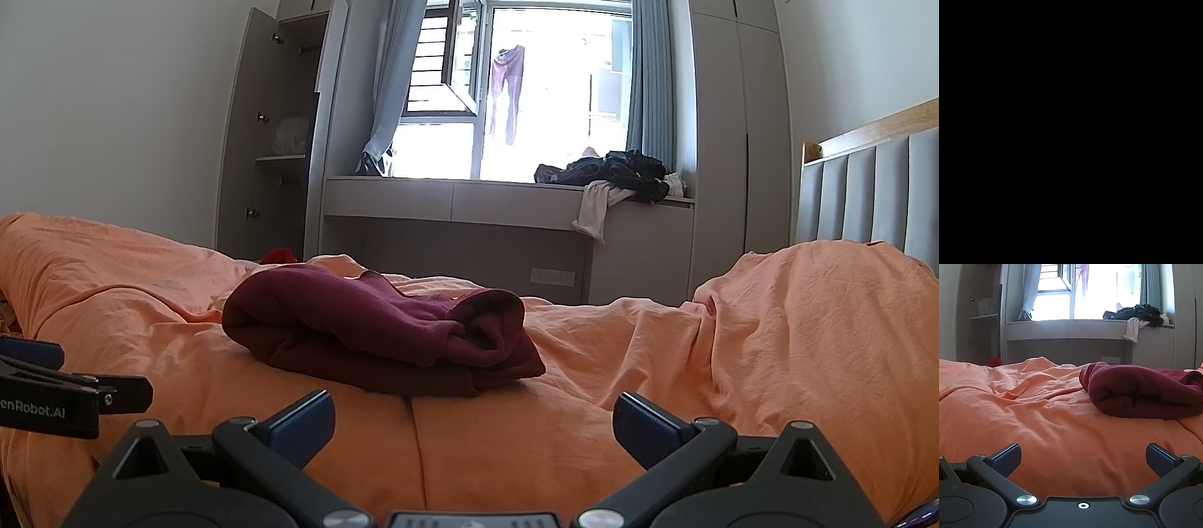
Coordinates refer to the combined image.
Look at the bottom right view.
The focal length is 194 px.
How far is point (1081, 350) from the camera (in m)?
2.477
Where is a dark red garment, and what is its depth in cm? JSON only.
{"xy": [1146, 393], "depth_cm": 27.8}
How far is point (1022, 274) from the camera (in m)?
2.107
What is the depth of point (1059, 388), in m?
0.575
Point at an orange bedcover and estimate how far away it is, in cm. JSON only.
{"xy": [1003, 406], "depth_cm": 31.1}
